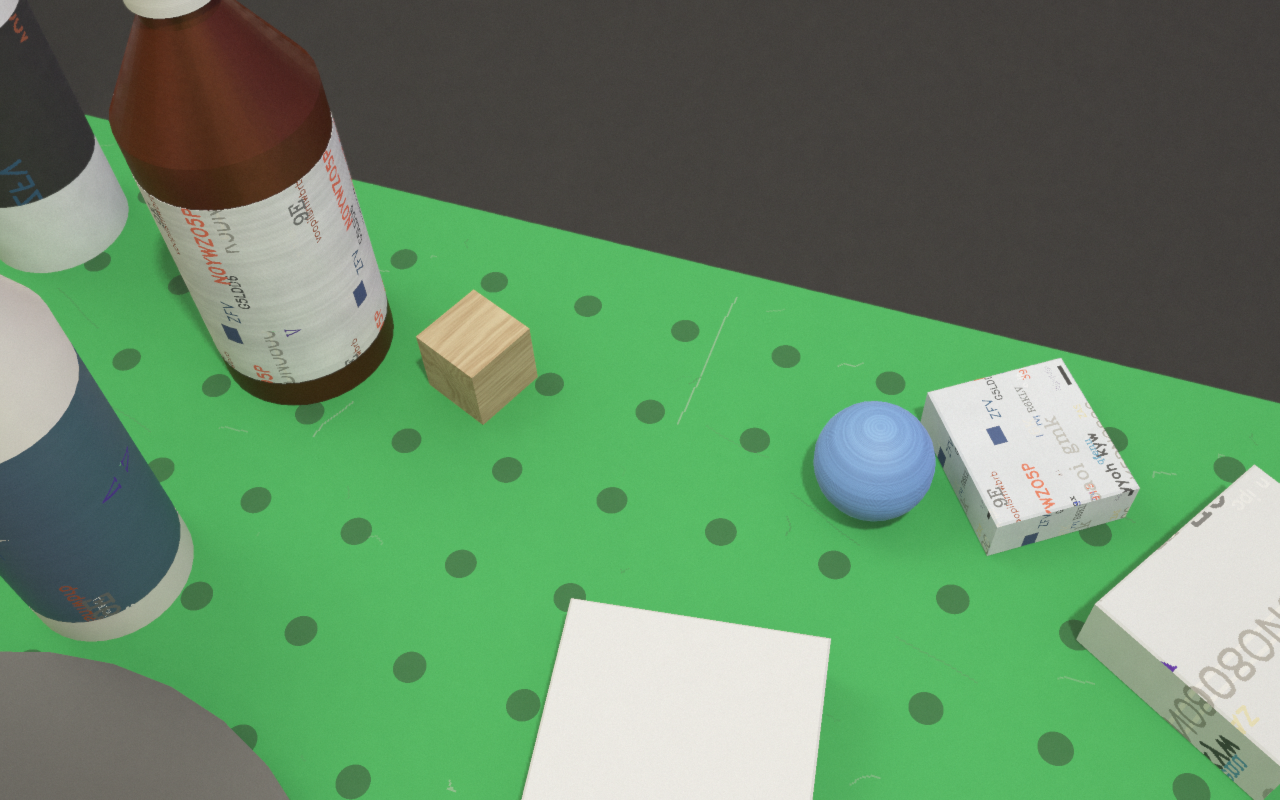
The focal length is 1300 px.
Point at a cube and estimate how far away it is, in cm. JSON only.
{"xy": [478, 356], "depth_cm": 48.9}
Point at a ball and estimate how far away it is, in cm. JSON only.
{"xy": [874, 461], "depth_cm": 44.4}
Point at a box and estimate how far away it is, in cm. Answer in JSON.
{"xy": [1027, 456], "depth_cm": 46.4}
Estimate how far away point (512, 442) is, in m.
0.502
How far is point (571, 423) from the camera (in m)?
0.506
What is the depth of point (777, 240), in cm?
140.6
